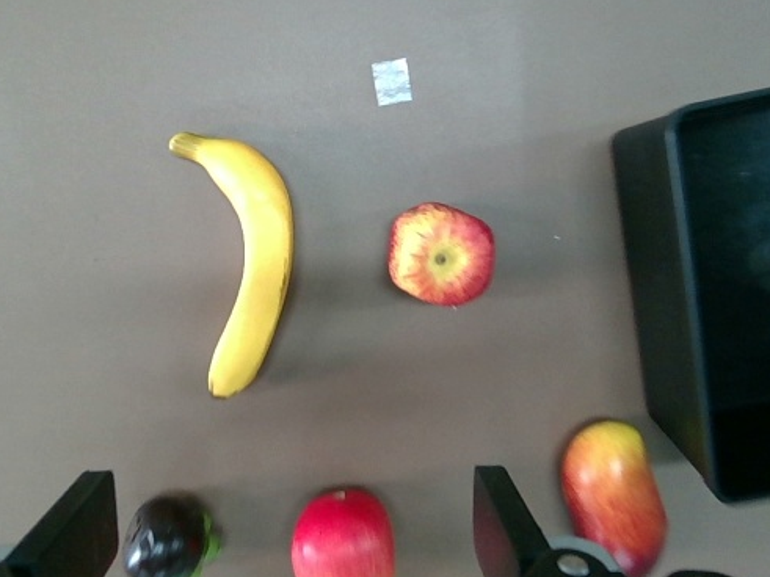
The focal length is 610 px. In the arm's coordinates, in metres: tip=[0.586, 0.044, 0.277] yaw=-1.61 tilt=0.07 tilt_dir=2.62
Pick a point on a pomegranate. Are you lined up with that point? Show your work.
Pomegranate: at (342, 546)
Where the gripper would land: (336, 279)
Offset right in the picture ≈ 0.004 m
Offset up in the picture ≈ -0.171 m
Picture right, in the arm's axes = (cos(yaw), sin(yaw)) = (cos(-1.61), sin(-1.61)) = (-0.039, -0.999)
Picture up, in the arm's axes = (-sin(yaw), cos(yaw)) = (0.999, -0.039)
Move = offset right × picture right + offset up × picture up = 0.004 × (-0.039, -0.999) + (-0.171) × (0.999, -0.039) = (-0.171, 0.003) m
Target = tip + move = (0.586, 0.044) + (-0.171, 0.003) = (0.415, 0.047) m
Distance to move = √((-0.171)² + 0.003²) = 0.171 m
Lined up (within 0.02 m)? 0.171 ≥ 0.02, so no
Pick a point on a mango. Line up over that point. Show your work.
Mango: at (609, 494)
Where the gripper would land: (336, 279)
Offset right in the picture ≈ 0.188 m
Offset up in the picture ≈ -0.145 m
Picture right, in the arm's axes = (cos(yaw), sin(yaw)) = (cos(-1.61), sin(-1.61)) = (-0.039, -0.999)
Picture up, in the arm's axes = (-sin(yaw), cos(yaw)) = (0.999, -0.039)
Move = offset right × picture right + offset up × picture up = 0.188 × (-0.039, -0.999) + (-0.145) × (0.999, -0.039) = (-0.152, -0.182) m
Target = tip + move = (0.586, 0.044) + (-0.152, -0.182) = (0.434, -0.138) m
Distance to move = √((-0.152)² + (-0.182)²) = 0.237 m
Already lined up (within 0.02 m)? 0.237 ≥ 0.02, so no
